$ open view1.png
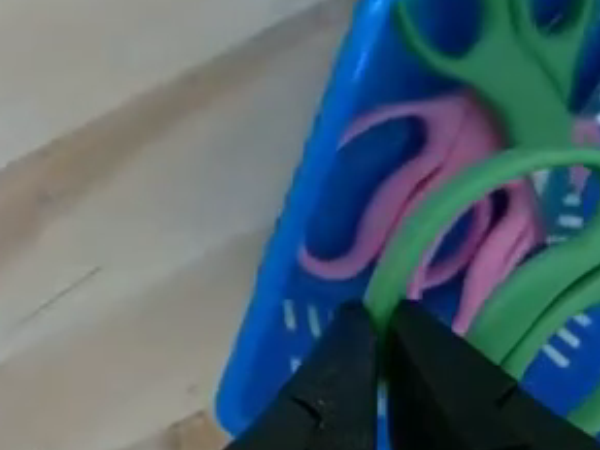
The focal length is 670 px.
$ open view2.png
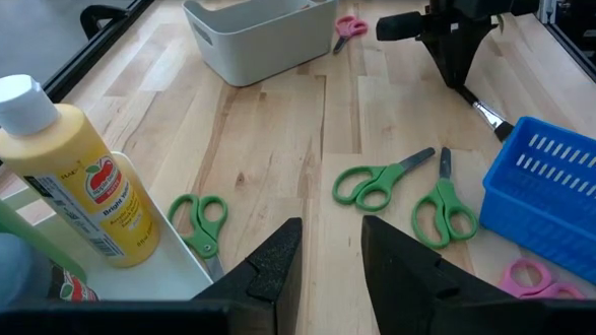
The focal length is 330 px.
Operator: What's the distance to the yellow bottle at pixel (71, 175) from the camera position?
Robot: It's roughly 19.4 centimetres from the lens.
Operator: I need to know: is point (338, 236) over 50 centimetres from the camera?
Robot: No
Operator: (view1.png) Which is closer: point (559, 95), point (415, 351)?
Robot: It's point (415, 351).
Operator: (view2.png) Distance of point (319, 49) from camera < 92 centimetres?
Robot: Yes
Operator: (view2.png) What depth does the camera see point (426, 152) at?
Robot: 35.1 centimetres from the camera.
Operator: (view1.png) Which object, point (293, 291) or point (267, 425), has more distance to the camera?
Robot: The more distant is point (293, 291).
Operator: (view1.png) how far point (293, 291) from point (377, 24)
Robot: I get 8.9 centimetres.
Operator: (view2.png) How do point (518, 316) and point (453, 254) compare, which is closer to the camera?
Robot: Point (518, 316) is nearer the lens.
